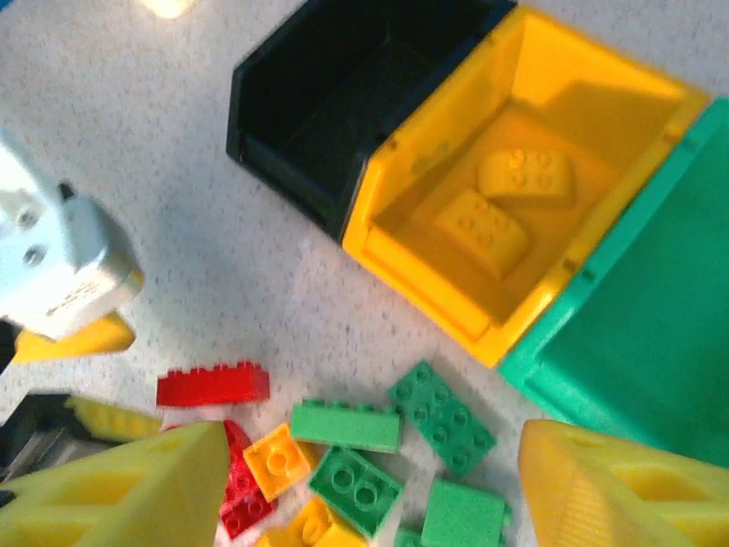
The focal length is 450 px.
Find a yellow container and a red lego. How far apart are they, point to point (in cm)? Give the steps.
Yellow container: pixel (490, 196), depth ≈ 29.8 cm
Red lego: pixel (242, 382), depth ≈ 27.3 cm
Offset across the image ≈ 19.8 cm
Depth offset = 29.8 - 27.3 = 2.5 cm
Distance = √(offset across the image² + depth offset²) = √(19.8² + 2.5²) = 20.0 cm
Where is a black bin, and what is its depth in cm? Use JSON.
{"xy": [333, 82], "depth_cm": 35.6}
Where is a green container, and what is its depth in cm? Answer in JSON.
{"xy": [627, 358], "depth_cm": 26.8}
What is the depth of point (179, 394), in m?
0.28
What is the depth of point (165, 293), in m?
0.34
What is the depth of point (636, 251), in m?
0.28
